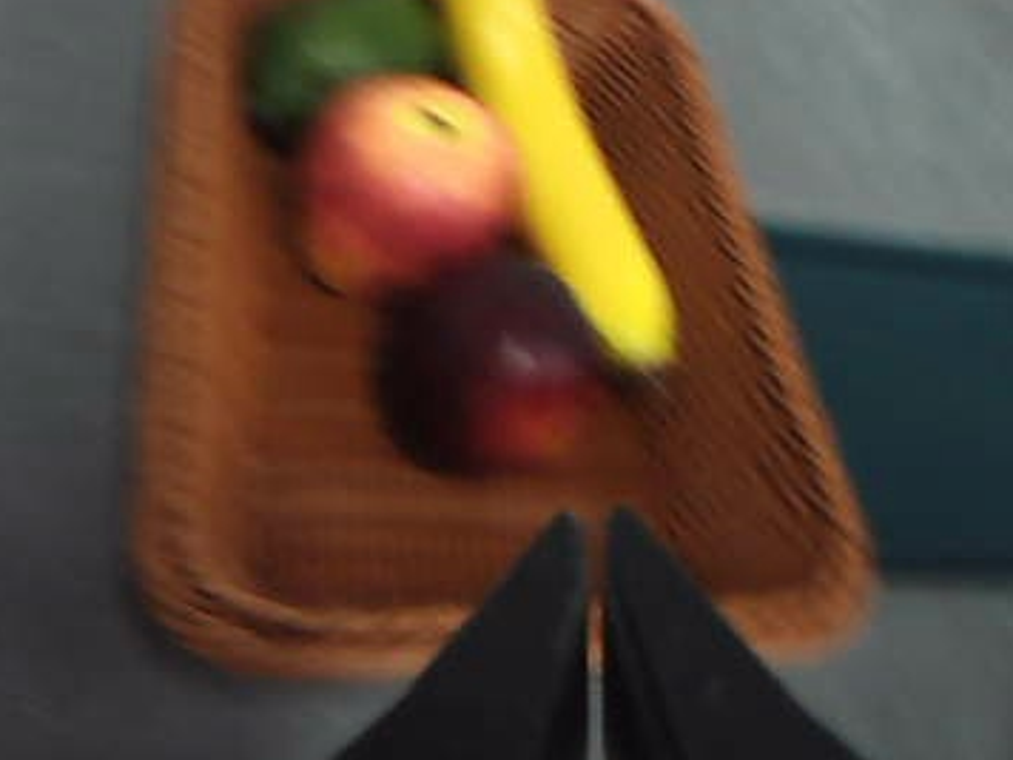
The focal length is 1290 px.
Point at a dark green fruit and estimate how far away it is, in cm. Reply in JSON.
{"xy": [334, 49], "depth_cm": 43.4}
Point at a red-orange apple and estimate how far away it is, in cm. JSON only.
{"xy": [402, 180], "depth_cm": 38.5}
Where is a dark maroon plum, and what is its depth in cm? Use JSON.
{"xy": [499, 365], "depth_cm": 35.7}
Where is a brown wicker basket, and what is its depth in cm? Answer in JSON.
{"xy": [220, 496], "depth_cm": 32.9}
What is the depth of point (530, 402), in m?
0.359
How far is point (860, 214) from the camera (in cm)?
58.0
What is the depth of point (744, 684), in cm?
8.9
